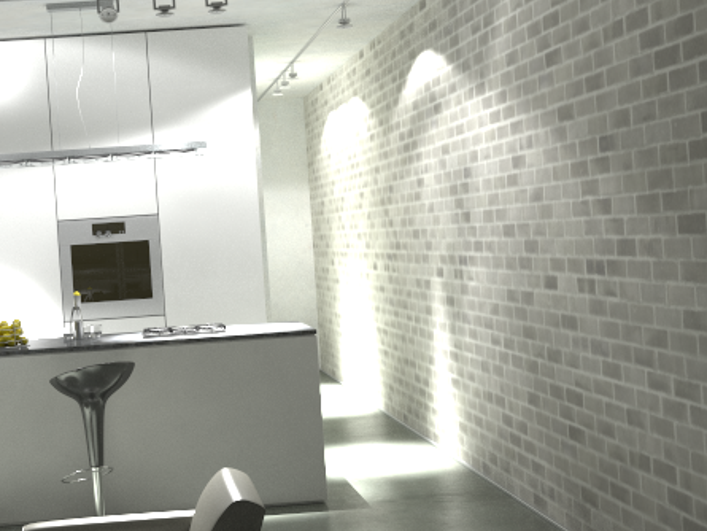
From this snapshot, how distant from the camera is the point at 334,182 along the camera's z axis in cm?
1369

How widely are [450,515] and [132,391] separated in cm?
185

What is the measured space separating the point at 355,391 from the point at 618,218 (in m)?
7.41

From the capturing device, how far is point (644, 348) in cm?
580

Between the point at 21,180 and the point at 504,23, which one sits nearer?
the point at 504,23

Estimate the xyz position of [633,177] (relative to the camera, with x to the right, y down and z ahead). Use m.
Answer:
(1.10, -0.35, 5.79)

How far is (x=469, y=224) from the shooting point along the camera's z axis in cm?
849

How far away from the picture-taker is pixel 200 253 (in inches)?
383

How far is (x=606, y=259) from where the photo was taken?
6.17m

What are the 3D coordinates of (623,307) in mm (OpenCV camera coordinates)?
(1100, 174, 6002)

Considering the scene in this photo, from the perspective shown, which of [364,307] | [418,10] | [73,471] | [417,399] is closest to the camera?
[73,471]

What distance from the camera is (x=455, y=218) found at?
8.84 m

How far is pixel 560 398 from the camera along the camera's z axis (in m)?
6.96

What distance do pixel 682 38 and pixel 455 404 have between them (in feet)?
14.3

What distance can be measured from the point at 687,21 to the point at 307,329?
3.35 metres

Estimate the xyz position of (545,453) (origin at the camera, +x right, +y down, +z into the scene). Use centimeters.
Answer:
(95, 95, 726)

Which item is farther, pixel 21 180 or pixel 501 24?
pixel 21 180

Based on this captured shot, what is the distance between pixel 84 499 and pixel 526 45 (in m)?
3.40

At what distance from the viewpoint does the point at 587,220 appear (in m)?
6.38

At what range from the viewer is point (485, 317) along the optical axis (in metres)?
8.27

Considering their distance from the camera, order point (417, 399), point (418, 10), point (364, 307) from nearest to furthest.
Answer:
point (418, 10) < point (417, 399) < point (364, 307)

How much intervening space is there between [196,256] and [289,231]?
585cm
